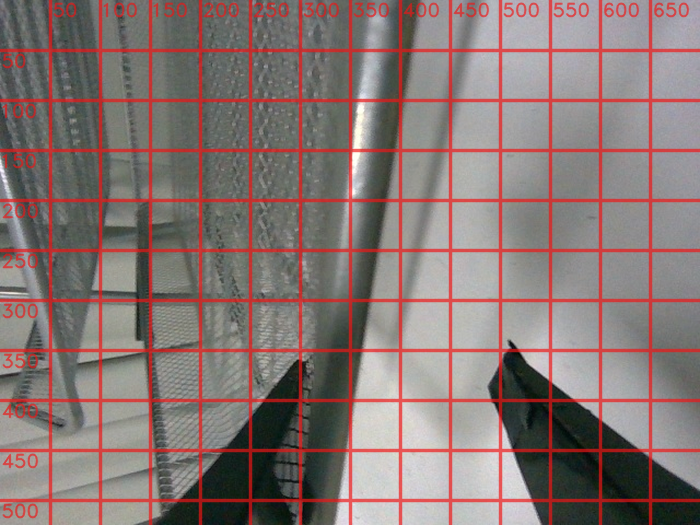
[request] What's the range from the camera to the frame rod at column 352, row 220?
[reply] The frame rod at column 352, row 220 sits about 72 millimeters away.
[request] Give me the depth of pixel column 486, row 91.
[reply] I'd say 168 millimeters.
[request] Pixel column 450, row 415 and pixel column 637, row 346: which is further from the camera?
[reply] It would be pixel column 450, row 415.
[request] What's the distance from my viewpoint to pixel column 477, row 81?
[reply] About 172 millimeters from the camera.
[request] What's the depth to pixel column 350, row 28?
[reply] Maybe 62 millimeters.
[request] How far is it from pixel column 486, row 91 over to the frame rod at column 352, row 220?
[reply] Around 124 millimeters.
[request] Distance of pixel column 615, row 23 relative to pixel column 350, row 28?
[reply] They're about 98 millimeters apart.
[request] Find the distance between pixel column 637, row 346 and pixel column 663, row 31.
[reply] That's roughly 82 millimeters.
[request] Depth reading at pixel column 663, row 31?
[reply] The camera is 108 millimeters from pixel column 663, row 31.
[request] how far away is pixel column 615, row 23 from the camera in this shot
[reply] Approximately 119 millimeters.
